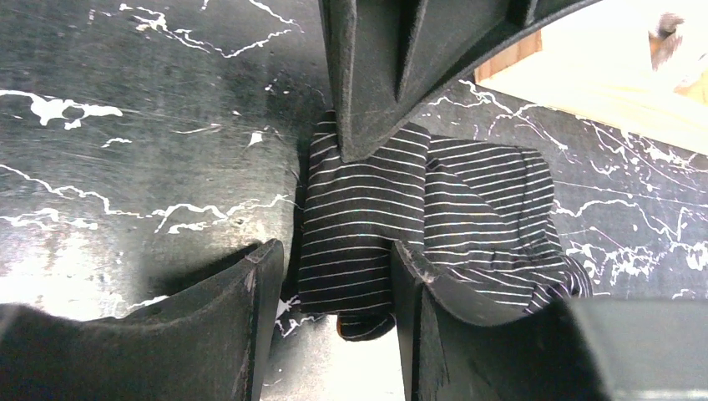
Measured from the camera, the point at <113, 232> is 133 millimetres away.
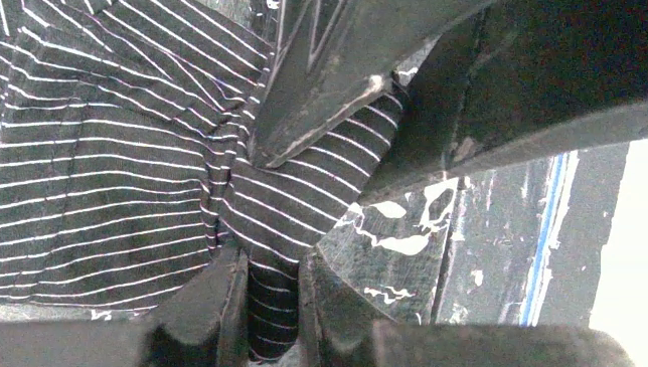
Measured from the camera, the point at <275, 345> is 119 millimetres away.
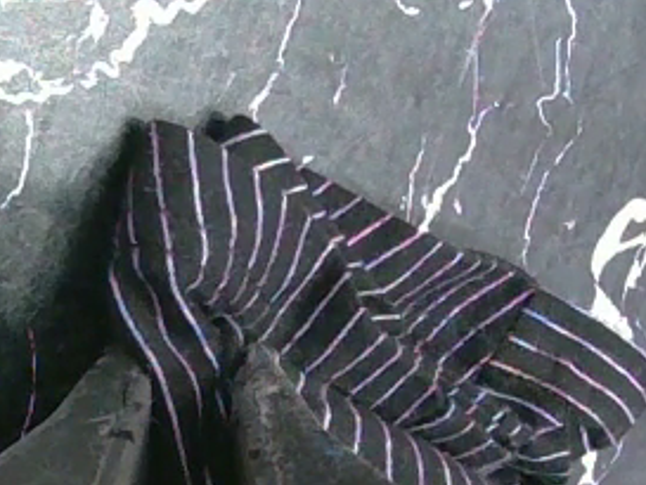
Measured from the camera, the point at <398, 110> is 174 millimetres away.
